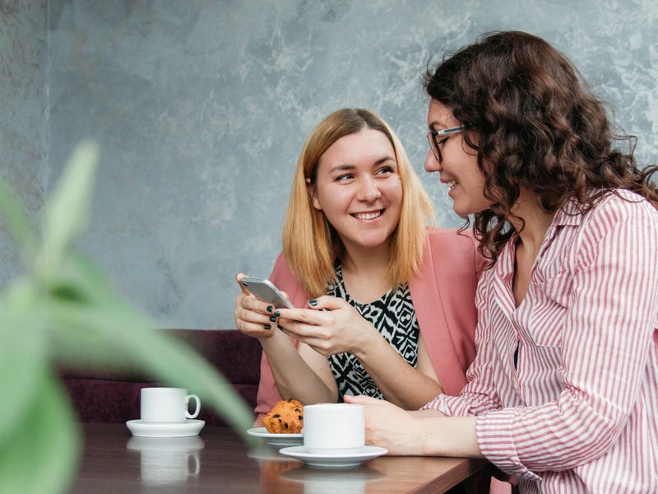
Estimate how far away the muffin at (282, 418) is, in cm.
132.0
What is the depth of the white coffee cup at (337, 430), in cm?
106.5
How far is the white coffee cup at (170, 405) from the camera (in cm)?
147.5
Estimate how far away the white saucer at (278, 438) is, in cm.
129.6
